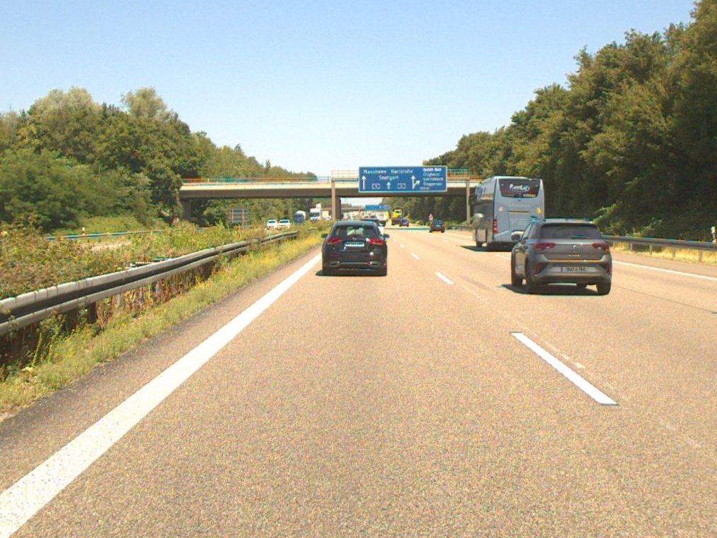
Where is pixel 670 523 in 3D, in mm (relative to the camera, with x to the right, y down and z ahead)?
(1595, 1235, 5830)

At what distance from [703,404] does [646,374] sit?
1.91m

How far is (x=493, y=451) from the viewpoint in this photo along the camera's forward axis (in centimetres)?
757

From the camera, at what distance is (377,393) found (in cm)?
1014

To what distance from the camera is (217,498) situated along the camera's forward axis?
634 centimetres

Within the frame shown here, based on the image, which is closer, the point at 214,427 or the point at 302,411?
the point at 214,427

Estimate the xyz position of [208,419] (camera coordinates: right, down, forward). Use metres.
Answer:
(-1.14, 1.09, 8.80)

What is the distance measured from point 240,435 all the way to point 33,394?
236cm

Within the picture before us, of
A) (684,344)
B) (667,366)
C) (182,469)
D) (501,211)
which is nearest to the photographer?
(182,469)

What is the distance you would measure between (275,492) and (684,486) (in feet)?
7.74

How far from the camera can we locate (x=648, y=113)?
216 ft

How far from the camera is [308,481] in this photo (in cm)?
670

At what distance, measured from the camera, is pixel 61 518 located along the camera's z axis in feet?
19.4

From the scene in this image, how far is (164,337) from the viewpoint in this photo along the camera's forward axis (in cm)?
1478

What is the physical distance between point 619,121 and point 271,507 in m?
72.9

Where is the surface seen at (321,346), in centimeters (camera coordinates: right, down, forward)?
(-44, 89, 1385)

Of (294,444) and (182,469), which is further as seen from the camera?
(294,444)

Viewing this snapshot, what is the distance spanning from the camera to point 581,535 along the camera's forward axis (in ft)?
18.2

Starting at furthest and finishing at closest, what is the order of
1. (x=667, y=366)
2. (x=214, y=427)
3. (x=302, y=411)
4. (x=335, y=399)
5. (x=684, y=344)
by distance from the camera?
(x=684, y=344) → (x=667, y=366) → (x=335, y=399) → (x=302, y=411) → (x=214, y=427)

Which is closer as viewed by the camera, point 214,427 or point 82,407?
point 214,427

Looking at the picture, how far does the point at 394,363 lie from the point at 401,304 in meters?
8.46

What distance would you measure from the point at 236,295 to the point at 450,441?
1522cm

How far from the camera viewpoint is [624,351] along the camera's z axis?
535 inches
